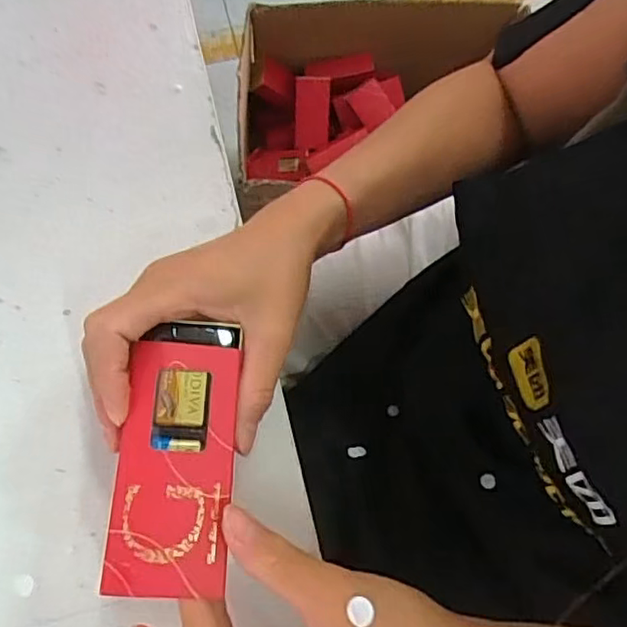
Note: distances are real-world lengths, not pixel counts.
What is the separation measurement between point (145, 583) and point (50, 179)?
236mm

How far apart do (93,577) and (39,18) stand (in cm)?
34.2

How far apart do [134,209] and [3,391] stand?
0.410ft

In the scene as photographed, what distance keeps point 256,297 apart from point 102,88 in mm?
199

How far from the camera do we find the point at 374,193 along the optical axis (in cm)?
34.6

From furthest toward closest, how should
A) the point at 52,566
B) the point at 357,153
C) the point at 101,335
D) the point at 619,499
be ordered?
the point at 357,153 > the point at 52,566 > the point at 619,499 > the point at 101,335

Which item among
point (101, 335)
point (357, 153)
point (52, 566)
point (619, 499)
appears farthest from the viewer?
point (357, 153)

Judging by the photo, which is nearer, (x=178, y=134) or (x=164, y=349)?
(x=164, y=349)

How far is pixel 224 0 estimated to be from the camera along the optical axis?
1.28 metres

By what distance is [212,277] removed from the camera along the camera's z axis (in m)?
0.28

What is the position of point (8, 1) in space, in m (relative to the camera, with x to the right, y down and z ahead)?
(-0.208, -0.212, 0.379)

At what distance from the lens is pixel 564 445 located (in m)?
0.30

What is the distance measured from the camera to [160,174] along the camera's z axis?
0.36 meters

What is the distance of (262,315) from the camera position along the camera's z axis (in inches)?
11.20

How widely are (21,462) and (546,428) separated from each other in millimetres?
271

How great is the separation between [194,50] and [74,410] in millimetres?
238

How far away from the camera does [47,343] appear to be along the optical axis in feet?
1.10

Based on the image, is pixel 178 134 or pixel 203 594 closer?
pixel 203 594

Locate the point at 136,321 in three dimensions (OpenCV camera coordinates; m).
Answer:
(-0.077, 0.003, 0.260)

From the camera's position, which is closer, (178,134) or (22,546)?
(22,546)

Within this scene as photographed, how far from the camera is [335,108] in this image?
895mm

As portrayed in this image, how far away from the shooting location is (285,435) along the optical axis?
334 millimetres

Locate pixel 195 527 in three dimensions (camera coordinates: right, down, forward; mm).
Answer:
(-51, 88, 264)
